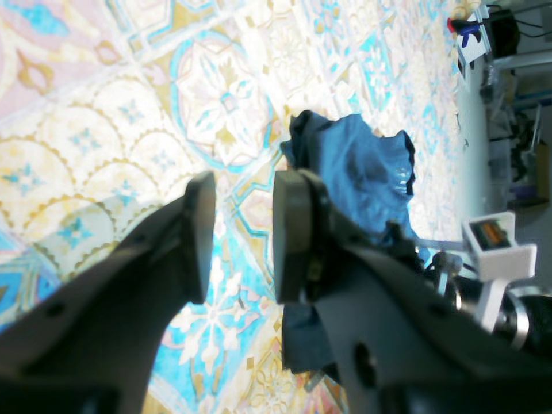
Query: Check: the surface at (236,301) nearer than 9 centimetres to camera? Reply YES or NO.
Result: NO
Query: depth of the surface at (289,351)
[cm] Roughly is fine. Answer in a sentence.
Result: From the viewpoint of this photo, the surface at (289,351) is 23 centimetres away.
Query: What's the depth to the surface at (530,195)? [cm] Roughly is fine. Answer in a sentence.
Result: The surface at (530,195) is at a depth of 171 centimetres.
